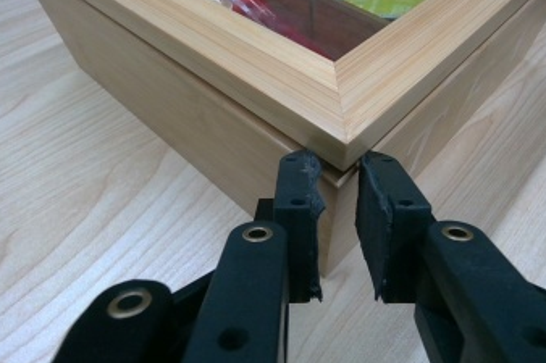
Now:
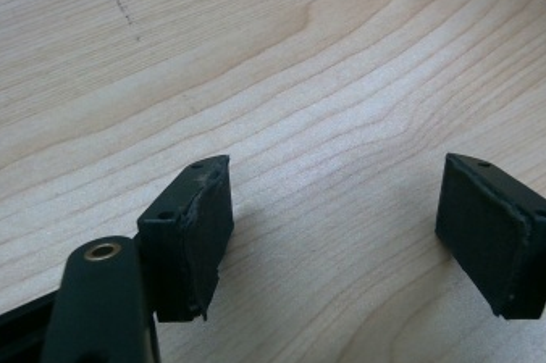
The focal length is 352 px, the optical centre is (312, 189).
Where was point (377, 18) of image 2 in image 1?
[71, 237]
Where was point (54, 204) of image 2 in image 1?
out of view
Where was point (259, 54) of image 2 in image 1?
out of view
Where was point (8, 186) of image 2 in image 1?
out of view
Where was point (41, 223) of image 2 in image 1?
out of view
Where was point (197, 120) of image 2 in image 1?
out of view
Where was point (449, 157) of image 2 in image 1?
on the gripper
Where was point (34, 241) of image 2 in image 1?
out of view
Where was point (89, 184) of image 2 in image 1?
out of view
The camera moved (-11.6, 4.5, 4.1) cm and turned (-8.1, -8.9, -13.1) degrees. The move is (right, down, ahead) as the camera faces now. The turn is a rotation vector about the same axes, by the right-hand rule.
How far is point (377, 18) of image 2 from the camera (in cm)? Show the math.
In image 1: (71, 237)
Lens distortion: small
With the camera's turn undone = (71, 237) rotated by (8.1, 8.9, 13.1) degrees = (145, 140)
Shift in x = 145 - 377 = -232 px
Pixels from centre = 145 - 312 = -167 px
Depth = (focal length * move right - pixels from centre * move ahead) / shift = (352 * (-11.6) - (-167) * 4.1) / (-232) = (-4083.2 - (-684.7)) / (-232) = -3398.5 / (-232) = 14.6 cm
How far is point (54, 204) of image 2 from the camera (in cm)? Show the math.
In image 1: out of view, so can't triangulate
Estimated depth: about 10.8 cm
